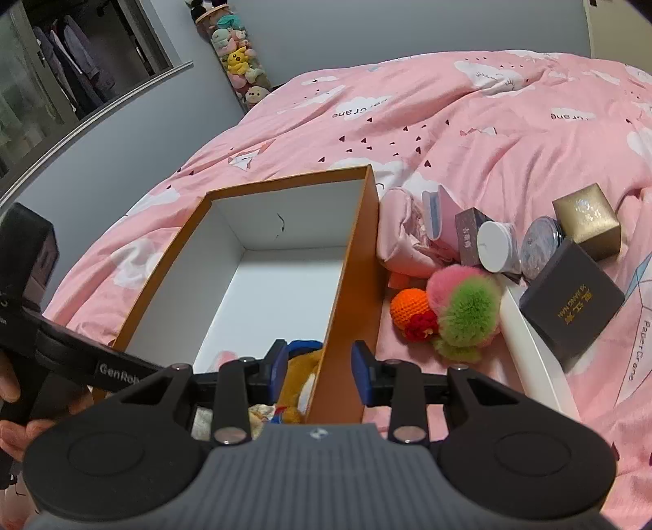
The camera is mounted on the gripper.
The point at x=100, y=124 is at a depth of 111.2 centimetres.
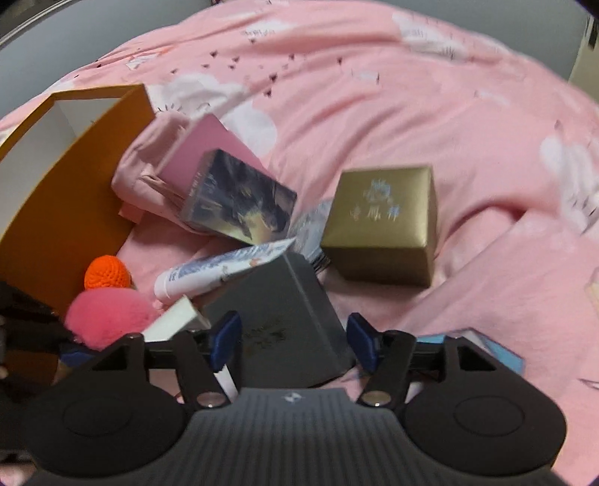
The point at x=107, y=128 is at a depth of 17.8 centimetres.
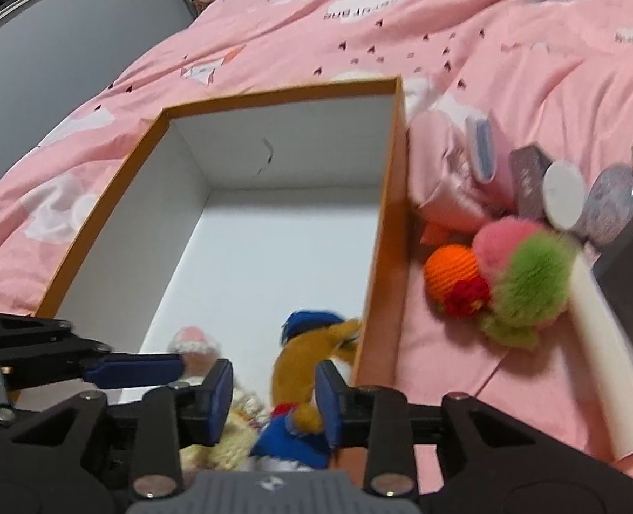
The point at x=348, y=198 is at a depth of 37.5 centimetres.
